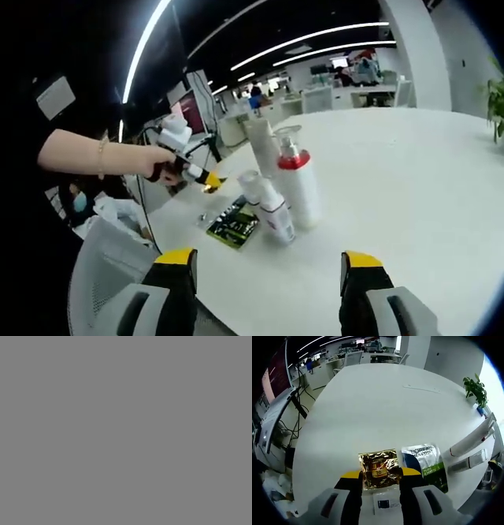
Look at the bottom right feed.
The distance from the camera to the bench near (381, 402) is 28.6 cm.
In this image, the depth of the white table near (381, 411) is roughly 26.4 cm.
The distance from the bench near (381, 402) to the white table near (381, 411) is 4.1 cm.
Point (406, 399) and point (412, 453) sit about 21.5 cm from each other.
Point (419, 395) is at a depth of 33.2 cm.
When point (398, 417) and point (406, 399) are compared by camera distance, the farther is point (406, 399).
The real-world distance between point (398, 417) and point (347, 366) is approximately 86.1 cm.
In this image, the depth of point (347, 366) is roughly 65.3 cm.
